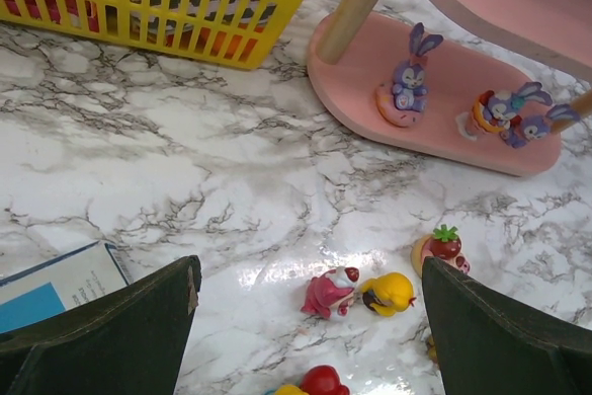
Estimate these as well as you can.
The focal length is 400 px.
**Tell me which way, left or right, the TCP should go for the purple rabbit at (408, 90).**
I'm going with right.

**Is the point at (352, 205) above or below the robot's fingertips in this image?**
The point at (352, 205) appears above the robot's fingertips in the image.

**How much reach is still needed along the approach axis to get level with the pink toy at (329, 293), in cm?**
Around 8.3 centimeters to go.

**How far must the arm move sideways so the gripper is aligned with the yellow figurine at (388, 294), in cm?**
For the yellow figurine at (388, 294): 6.2 centimeters to the right.

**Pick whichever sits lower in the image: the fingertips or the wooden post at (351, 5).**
In the image, the fingertips appear lower than the wooden post at (351, 5).

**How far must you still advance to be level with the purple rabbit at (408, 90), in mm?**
About 305 millimeters, forward only.

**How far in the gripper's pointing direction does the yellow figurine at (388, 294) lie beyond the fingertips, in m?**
0.095 meters along the approach axis.

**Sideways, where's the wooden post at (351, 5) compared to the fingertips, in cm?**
Best guess: 3.0 centimeters to the right.

